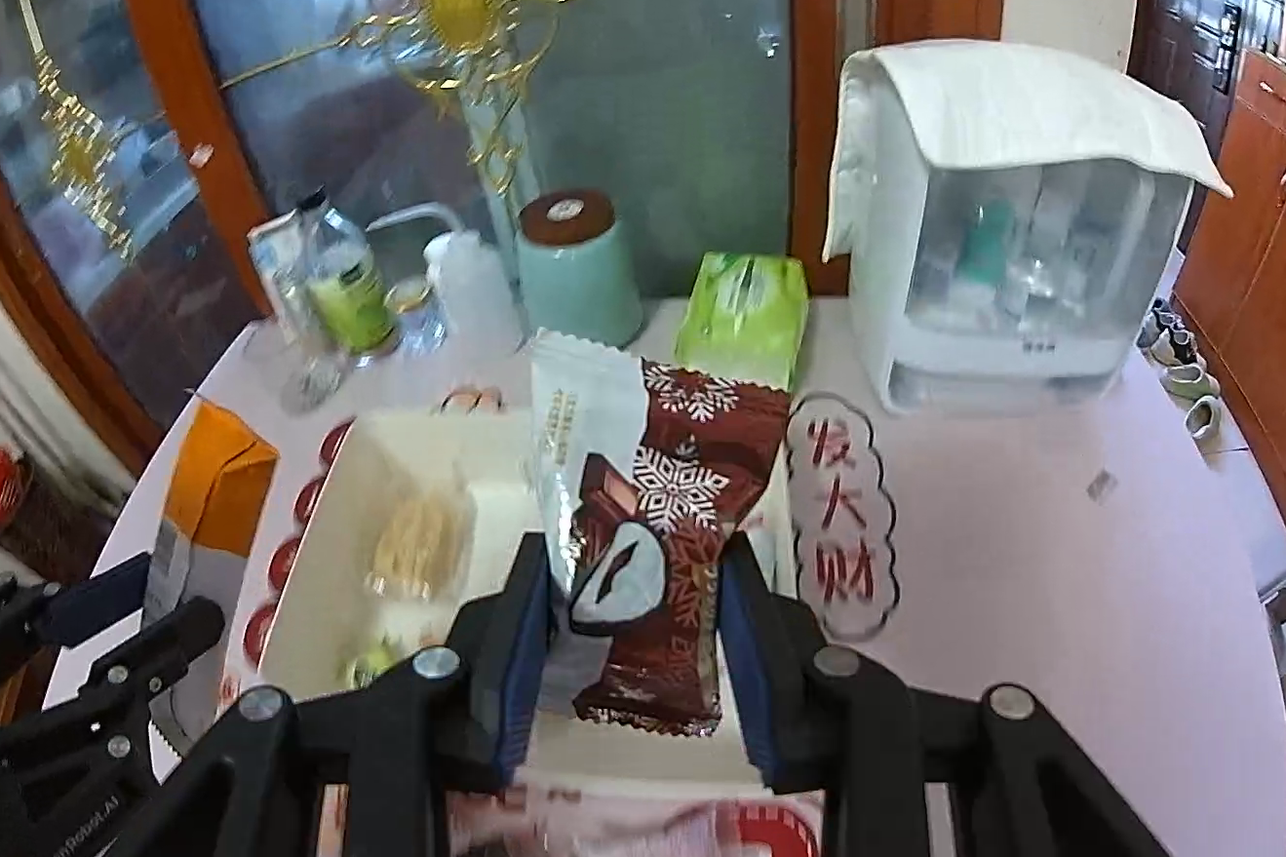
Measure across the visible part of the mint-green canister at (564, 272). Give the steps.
Real size ≈ 10.2 cm
Edge pixels: (520, 278), (632, 263)
Size in the image = √((632 − 520)² + (278 − 263)²) = 113 px
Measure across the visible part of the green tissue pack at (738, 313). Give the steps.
Real size ≈ 10.6 cm
Edge pixels: (687, 302), (804, 328)
Size in the image = √((804 − 687)² + (328 − 302)²) = 120 px
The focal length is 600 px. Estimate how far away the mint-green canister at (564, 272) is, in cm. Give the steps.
Distance = focal length × real size ÷ size in the image = 600 × 10.2 ÷ 113 = 54.2 cm
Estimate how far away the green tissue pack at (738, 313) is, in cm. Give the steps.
Distance = focal length × real size ÷ size in the image = 600 × 10.6 ÷ 120 = 53.0 cm
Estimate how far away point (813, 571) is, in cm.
39.6
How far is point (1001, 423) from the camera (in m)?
0.46
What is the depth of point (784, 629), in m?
0.09
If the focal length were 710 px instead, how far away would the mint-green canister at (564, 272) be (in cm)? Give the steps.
Distance = focal length × real size ÷ size in the image = 710 × 10.2 ÷ 113 = 64.1 cm
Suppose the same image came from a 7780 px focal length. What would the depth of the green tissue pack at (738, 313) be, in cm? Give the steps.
Distance = focal length × real size ÷ size in the image = 7780 × 10.6 ÷ 120 = 687.2 cm
